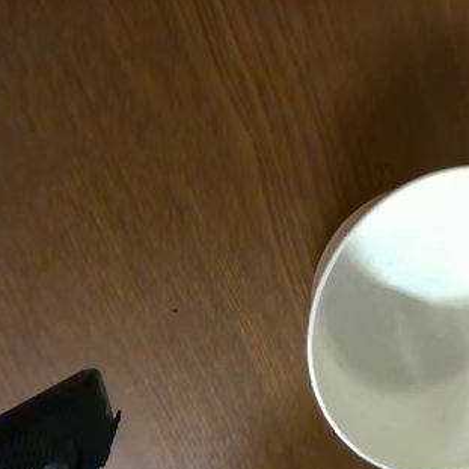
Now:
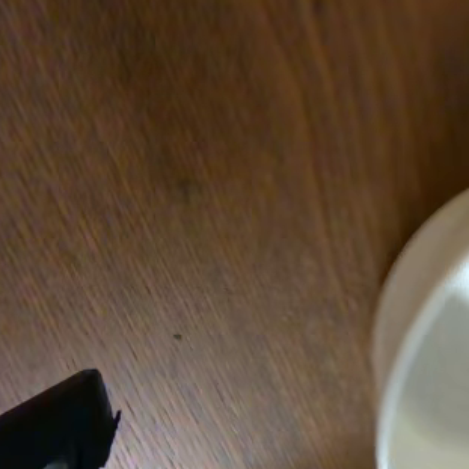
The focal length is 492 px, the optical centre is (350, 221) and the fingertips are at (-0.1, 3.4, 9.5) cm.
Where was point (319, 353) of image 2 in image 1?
[274, 321]
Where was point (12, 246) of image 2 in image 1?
[66, 252]
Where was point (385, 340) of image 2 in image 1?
[317, 306]
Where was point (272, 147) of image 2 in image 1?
[236, 180]
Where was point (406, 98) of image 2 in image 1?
[321, 143]
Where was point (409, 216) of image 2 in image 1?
[330, 221]
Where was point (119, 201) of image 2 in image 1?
[136, 219]
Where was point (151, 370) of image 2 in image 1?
[156, 335]
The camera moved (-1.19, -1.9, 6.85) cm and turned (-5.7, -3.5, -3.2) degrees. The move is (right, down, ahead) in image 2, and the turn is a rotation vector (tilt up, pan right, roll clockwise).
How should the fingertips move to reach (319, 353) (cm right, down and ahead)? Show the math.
Match in image 1: (274, 321)
Lens distortion: small
With the camera's turn undone = (274, 321) rotated by (5.7, 3.5, 3.2) degrees = (301, 267)
Disparity in y = 267 - 353 = -86 px
Pixels from centre = 267 - 221 = 46 px
Depth = (focal length × move down - pixels from centre × move ahead) / disparity = (492 × (-1.9) - 46 × 6.85) / (-86) = (-934.8 - 315.1) / (-86) = -1249.9 / (-86) = 14.5 cm
Right of the camera = (x - centre x) × depth / focal length = (319 - 350) × 14.5 / 492 = -0.9 cm
Down from the camera = (y - centre y) × depth / focal length = (353 - 221) × 14.5 / 492 = 3.9 cm
Offset = (right, down, depth) - fingertips = (-0.9, 3.9, 14.5) - (-0.1, 3.4, 9.5) = (-0.8, 0.5, 5.0) cm
If I closed now, would that point be between the fingertips? no
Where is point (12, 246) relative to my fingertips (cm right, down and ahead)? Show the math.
Match in image 1: (66, 252)
Lens distortion: small
With the camera's turn undone = (66, 252) rotated by (5.7, 3.5, 3.2) degrees = (105, 188)
Disparity in x = 105 - 12 = 93 px
Pixels from centre = 105 - 350 = -245 px
Depth = (focal length × move right - pixels from centre × move ahead) / disparity = (492 × (-1.19) - (-245) × 6.85) / 93 = (-585.48 - (-1678.25)) / 93 = 1092.77 / 93 = 11.8 cm
Right of the camera = (x - centre x) × depth / focal length = (12 - 350) × 11.8 / 492 = -8.1 cm
Down from the camera = (y - centre y) × depth / focal length = (246 - 221) × 11.8 / 492 = 0.6 cm
Offset = (right, down, depth) - fingertips = (-8.1, 0.6, 11.8) - (-0.1, 3.4, 9.5) = (-8.0, -2.8, 2.3) cm
If I closed now, would that point be between the fingertips? no
